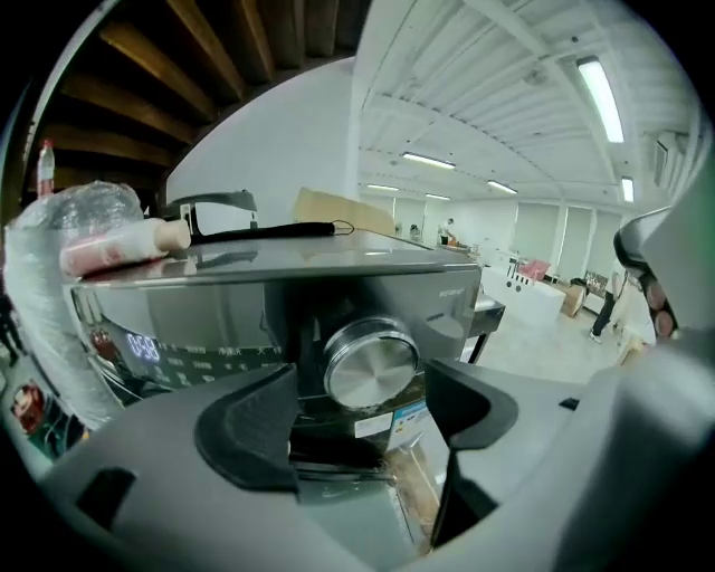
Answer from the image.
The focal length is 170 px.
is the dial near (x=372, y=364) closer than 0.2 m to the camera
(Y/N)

Y

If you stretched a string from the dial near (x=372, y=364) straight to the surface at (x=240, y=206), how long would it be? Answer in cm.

That's roughly 119.1 cm.

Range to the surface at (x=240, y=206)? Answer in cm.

86.2 cm or so.

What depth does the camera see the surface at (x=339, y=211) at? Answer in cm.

Approximately 84.7 cm.

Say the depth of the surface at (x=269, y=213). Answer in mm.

1265 mm or so.

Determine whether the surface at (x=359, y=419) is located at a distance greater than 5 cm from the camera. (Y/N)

Y

